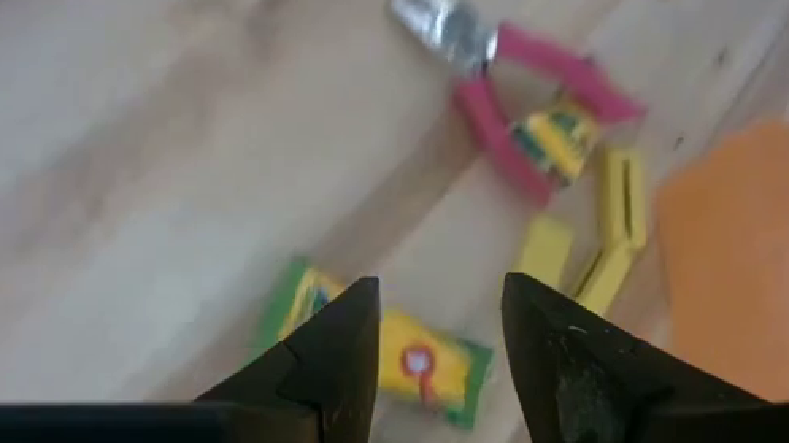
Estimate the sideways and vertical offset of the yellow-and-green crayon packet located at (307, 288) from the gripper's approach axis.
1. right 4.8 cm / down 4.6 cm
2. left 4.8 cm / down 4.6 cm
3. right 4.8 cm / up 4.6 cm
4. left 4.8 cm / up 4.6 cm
2.
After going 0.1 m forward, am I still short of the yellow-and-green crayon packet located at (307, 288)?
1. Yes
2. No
2.
